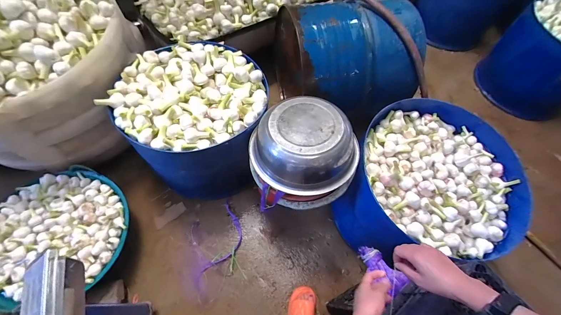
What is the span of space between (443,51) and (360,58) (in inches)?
36.62

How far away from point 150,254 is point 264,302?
1.926ft

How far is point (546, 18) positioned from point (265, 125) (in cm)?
170.2

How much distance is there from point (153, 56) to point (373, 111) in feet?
3.199

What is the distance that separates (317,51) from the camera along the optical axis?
3.595 feet

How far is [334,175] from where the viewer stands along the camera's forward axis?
85.7 cm

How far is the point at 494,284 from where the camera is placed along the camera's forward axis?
0.545 meters

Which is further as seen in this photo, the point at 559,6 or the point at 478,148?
the point at 559,6

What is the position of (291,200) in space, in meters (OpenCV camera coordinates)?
(0.036, 0.146, 0.886)

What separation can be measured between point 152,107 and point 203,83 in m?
0.228

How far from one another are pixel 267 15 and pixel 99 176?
114.7 centimetres

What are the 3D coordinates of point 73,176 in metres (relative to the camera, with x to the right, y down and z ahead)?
(-0.915, 0.085, 1.156)

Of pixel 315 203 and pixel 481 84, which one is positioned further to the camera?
pixel 481 84

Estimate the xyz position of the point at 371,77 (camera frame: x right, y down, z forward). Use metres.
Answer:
(0.396, -0.351, 1.139)

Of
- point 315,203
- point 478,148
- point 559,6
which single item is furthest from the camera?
point 559,6

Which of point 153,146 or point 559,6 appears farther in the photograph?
point 559,6

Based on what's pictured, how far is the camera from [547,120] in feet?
4.275

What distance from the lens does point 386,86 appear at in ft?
3.814

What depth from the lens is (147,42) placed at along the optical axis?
1497 mm

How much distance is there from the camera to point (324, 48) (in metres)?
1.085

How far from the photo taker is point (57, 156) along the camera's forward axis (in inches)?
44.89

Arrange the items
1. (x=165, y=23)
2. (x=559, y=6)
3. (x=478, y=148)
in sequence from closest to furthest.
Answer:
1. (x=478, y=148)
2. (x=165, y=23)
3. (x=559, y=6)

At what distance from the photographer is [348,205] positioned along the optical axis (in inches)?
40.12
